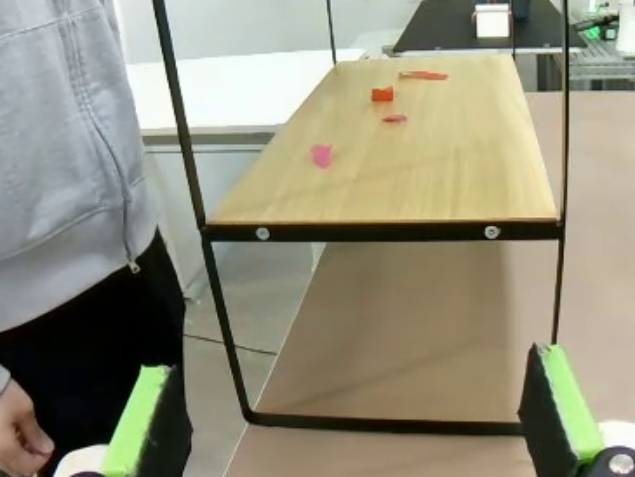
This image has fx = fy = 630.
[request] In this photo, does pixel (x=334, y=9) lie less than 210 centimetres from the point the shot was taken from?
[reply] No
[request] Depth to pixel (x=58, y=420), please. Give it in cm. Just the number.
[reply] 61.1
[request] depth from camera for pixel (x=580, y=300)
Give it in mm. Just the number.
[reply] 513
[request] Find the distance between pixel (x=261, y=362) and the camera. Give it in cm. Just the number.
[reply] 183.3
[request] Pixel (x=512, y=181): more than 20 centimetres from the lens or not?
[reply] Yes
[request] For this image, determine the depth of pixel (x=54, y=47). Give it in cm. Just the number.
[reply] 53.3
